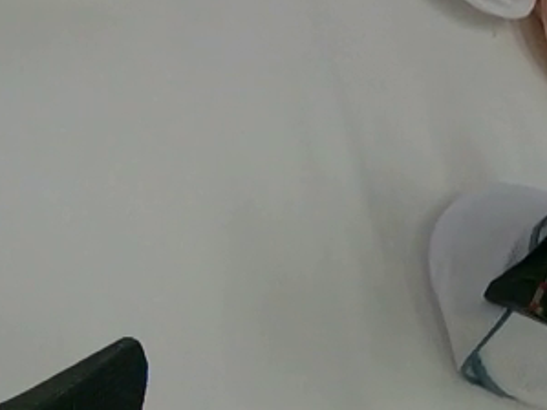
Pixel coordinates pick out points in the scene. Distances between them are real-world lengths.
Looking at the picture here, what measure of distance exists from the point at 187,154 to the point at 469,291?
0.24m

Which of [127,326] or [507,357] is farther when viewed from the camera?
[507,357]

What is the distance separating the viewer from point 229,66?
585 mm

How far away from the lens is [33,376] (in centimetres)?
42.5

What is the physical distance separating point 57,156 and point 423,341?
28.7cm

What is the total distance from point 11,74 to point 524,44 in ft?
1.65

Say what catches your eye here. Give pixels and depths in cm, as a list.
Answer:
- bag (474,257): 58.4 cm

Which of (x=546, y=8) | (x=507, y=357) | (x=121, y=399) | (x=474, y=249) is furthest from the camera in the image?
(x=546, y=8)

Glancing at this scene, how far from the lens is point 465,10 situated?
2.411 feet

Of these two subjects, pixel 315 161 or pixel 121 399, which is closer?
pixel 121 399

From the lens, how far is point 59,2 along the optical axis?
1.820 ft

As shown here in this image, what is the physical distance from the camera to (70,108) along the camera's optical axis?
51.7 cm

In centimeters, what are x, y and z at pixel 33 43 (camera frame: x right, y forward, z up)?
(-16.2, 53.1, 11.0)

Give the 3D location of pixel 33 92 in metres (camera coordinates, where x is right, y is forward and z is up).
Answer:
(-0.158, 0.513, 0.074)

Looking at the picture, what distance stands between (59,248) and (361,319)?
21.0cm

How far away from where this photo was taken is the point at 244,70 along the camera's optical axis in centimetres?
58.9

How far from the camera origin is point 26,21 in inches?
21.16

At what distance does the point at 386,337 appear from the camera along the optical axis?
0.52 metres
